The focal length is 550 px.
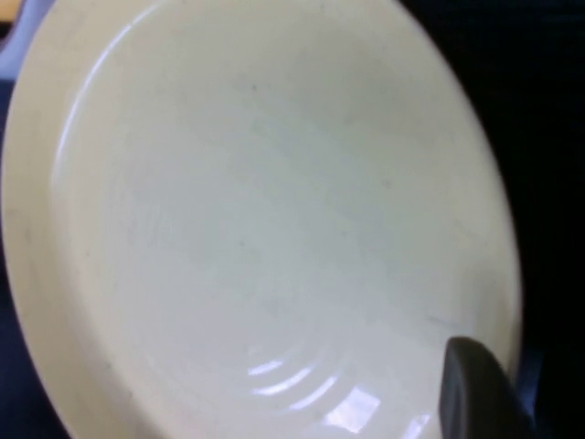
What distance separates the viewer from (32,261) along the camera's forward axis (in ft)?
0.756

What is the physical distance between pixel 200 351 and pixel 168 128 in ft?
0.254

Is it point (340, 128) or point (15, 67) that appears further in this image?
point (15, 67)

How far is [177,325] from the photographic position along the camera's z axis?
0.650ft

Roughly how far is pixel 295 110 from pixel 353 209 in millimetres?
33

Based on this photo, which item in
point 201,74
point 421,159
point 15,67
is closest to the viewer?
point 421,159

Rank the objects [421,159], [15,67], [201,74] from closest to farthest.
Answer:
[421,159]
[201,74]
[15,67]

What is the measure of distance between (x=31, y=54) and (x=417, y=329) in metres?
0.166

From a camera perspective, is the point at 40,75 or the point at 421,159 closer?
the point at 421,159

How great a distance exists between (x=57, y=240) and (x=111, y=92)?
6.7cm

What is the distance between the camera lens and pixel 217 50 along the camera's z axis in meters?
0.171

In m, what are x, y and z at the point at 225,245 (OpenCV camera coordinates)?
(-0.021, 0.005, 0.181)

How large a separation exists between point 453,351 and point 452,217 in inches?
1.63

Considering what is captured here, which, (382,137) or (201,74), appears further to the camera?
(201,74)

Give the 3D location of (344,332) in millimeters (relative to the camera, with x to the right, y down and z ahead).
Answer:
(15, 29, 160)

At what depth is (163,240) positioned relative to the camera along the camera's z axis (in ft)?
0.645

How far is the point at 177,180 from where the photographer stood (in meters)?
0.189

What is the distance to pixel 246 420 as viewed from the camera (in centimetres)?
18.5

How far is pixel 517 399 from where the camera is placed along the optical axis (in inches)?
3.58

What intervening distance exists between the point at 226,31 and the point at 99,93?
0.063m

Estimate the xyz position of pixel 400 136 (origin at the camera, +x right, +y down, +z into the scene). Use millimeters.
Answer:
(28, -24, 143)

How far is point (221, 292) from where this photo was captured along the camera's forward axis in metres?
0.184

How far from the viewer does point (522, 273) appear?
5.29 inches
